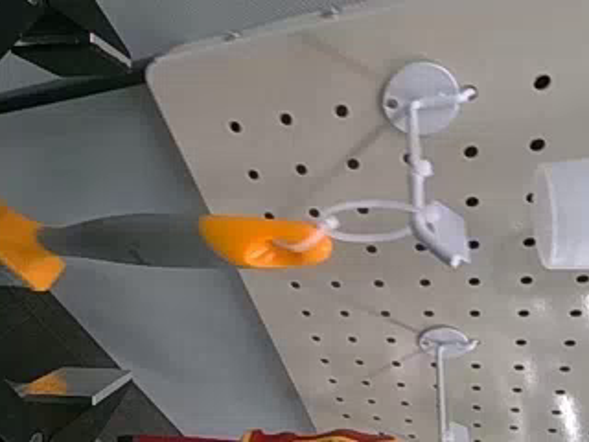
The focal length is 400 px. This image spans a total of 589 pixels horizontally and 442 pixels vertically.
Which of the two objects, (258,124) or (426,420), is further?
(426,420)

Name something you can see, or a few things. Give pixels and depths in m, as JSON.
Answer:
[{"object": "smooth orange-and-grey brush", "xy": [127, 240], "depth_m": 0.146}, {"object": "perforated pegboard", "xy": [358, 111], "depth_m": 0.188}]

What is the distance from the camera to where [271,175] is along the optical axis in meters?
0.224

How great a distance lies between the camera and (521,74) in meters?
0.159

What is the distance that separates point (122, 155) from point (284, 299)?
15.0 cm

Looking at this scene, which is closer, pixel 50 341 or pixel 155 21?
pixel 155 21

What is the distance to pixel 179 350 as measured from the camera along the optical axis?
1.445 feet

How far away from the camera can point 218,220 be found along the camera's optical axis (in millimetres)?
135

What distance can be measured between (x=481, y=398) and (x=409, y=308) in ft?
0.379

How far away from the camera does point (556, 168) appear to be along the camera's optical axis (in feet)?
0.329

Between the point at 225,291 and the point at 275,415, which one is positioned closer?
the point at 225,291

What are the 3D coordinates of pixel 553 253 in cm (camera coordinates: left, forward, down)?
(-6.6, 9.6, 0.8)

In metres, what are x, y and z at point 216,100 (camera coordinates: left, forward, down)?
(0.039, 0.205, -0.061)

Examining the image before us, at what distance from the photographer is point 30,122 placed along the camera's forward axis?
288 millimetres

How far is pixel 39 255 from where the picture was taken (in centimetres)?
17.9

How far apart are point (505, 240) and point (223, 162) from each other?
16.1cm

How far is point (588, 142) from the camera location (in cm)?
16.7

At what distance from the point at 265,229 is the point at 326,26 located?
0.097 meters
